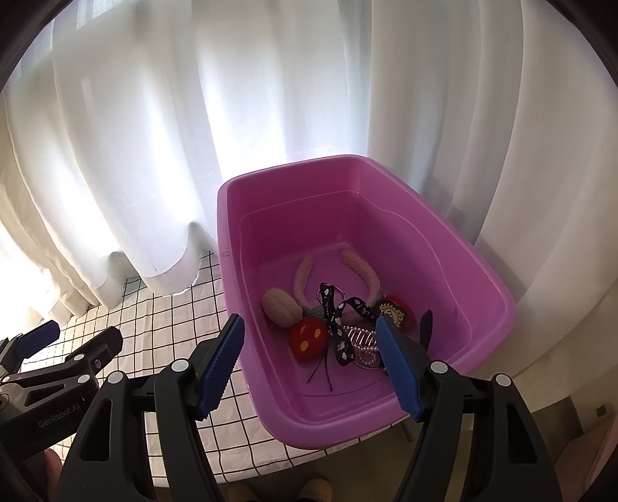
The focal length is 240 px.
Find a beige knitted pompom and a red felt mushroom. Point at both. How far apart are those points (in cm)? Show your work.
Beige knitted pompom: pixel (280, 307), depth ≈ 33.7 cm
Red felt mushroom: pixel (309, 340), depth ≈ 32.7 cm
Difference across the image ≈ 6.2 cm
Depth difference = 33.7 − 32.7 = 1.0 cm
Total distance = √(difference across the image² + depth difference²) = √(6.2² + 1.0²) = 6.3 cm
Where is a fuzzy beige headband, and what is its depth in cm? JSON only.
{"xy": [365, 270], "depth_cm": 42.7}
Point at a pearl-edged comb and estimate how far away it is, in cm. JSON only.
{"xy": [363, 342], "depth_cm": 31.5}
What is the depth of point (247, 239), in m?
0.381
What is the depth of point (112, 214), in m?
0.259
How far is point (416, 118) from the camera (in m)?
0.288
